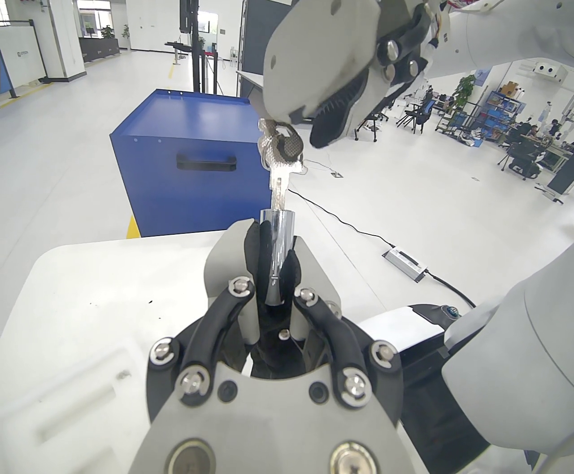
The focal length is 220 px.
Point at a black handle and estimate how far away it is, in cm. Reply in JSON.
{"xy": [188, 165], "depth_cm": 50.2}
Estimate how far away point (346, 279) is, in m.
1.359
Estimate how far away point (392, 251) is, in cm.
153.2
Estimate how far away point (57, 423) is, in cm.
22.9
